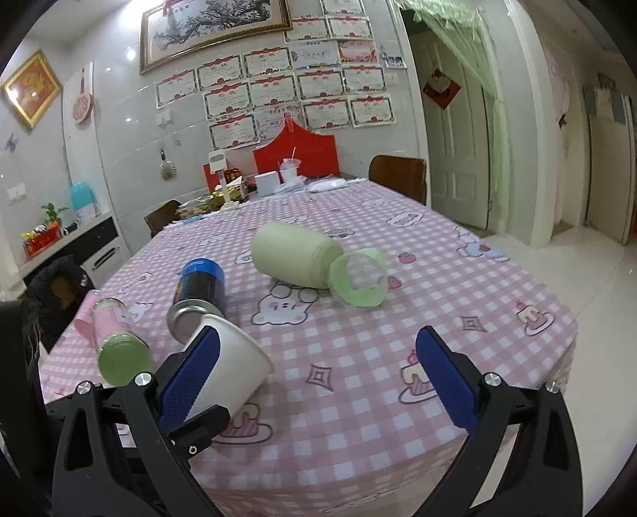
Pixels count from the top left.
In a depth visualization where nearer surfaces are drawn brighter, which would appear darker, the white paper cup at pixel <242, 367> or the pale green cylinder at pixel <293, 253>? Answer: the pale green cylinder
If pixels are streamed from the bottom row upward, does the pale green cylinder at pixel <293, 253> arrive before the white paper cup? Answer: no
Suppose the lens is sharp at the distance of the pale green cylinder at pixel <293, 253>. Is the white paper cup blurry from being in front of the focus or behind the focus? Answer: in front of the focus
